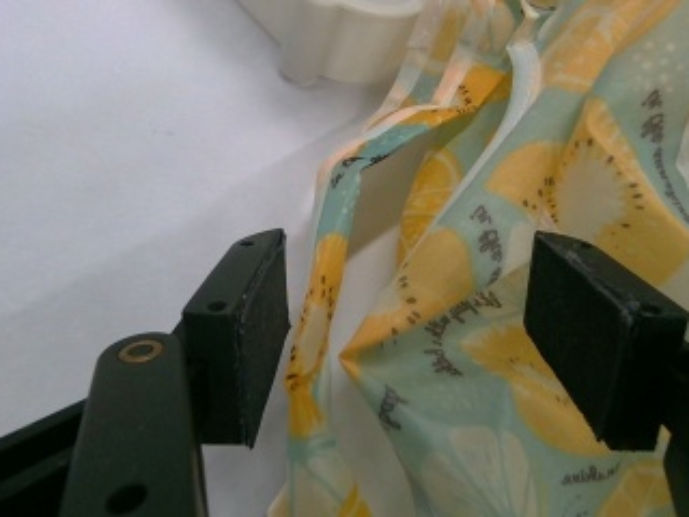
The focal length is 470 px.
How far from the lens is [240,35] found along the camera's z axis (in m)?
0.179

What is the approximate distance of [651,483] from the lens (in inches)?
5.00

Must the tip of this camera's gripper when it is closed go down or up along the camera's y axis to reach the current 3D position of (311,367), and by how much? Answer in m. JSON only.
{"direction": "down", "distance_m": 0.023}

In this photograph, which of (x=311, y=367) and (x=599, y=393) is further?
(x=311, y=367)

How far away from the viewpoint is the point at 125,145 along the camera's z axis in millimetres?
148

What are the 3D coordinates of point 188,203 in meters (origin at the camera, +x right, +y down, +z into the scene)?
(-0.048, -0.017, 0.145)

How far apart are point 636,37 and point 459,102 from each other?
0.180ft

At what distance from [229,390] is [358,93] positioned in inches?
5.54

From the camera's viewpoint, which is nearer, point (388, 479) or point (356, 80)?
point (388, 479)

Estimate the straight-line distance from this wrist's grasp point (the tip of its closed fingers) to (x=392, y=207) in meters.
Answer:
0.048

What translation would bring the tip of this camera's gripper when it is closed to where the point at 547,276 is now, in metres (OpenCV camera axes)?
(0.026, 0.002, -0.021)

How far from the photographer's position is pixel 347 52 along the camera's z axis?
163 mm

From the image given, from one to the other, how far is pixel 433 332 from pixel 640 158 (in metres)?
0.069

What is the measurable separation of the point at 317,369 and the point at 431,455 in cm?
3.1

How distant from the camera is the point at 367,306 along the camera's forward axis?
5.84 inches

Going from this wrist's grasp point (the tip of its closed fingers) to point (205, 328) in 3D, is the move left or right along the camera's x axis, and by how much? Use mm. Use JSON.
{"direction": "left", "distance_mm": 36}

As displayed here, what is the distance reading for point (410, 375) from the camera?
112 millimetres

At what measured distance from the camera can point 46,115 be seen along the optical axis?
145 mm

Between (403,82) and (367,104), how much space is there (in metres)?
0.021

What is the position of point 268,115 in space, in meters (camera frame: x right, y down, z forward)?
(-0.027, -0.051, 0.167)

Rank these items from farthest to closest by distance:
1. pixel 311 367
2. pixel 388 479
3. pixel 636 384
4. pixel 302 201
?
pixel 302 201
pixel 388 479
pixel 311 367
pixel 636 384

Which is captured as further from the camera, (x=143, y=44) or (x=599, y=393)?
(x=143, y=44)

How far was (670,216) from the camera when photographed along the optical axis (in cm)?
10.0

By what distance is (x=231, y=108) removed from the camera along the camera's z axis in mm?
164

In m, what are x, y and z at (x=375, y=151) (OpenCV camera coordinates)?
(0.008, -0.028, 0.122)

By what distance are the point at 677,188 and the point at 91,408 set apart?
5.17 inches

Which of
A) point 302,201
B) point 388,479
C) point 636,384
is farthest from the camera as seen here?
point 302,201
